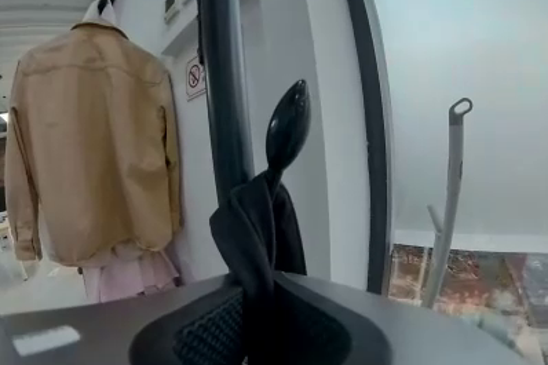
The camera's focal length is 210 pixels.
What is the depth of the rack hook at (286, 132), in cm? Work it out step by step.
Actual size ≈ 2.1 cm
Opposite edges: (269, 125), (304, 140)
Size in the image = √((304 − 269)² + (140 − 125)²) = 38 px
Distance = focal length × actual size / size in the image = 210 × 2.1 / 38 = 11.6 cm
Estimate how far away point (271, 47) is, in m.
0.340
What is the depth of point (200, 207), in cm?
64.2
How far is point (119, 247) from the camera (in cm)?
67.6
